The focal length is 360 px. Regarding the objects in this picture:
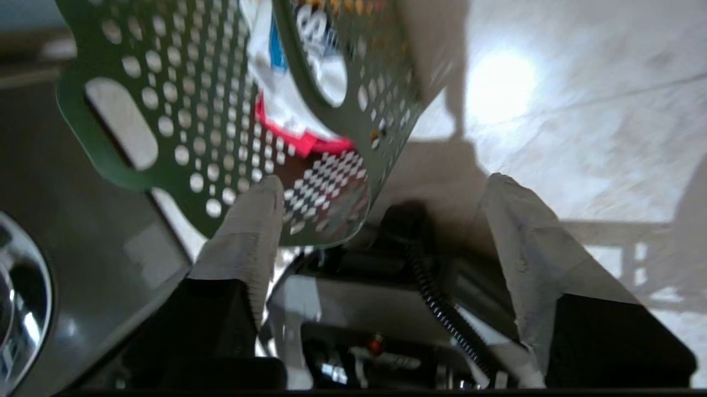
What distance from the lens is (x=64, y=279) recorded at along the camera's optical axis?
2.798 feet

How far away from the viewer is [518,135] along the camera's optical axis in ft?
1.807

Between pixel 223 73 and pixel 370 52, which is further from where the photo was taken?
pixel 223 73

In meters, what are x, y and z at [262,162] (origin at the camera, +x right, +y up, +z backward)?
(-0.148, 0.054, -0.565)

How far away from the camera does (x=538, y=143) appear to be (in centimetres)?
54.3

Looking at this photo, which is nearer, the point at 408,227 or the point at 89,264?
the point at 408,227

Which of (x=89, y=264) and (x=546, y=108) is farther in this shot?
(x=89, y=264)

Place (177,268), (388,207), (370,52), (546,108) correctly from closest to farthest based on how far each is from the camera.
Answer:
(370,52) → (546,108) → (388,207) → (177,268)

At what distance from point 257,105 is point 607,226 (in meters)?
0.593

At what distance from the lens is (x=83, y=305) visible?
88.4 cm

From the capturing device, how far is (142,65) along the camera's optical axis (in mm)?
431

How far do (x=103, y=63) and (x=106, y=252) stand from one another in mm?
713

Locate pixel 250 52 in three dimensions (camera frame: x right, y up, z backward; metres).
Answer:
(-0.160, 0.221, -0.540)

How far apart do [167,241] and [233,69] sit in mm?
739

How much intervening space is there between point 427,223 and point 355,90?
0.418 meters

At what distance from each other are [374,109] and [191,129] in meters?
0.276

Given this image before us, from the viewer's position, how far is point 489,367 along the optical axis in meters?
0.411

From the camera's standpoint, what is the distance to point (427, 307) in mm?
450

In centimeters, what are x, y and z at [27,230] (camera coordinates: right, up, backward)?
(-73.9, -7.8, -79.2)

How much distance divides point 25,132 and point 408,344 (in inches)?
37.12

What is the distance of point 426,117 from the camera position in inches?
23.65

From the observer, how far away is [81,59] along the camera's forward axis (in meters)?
0.378

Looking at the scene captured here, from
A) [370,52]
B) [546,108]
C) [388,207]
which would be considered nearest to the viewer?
[370,52]
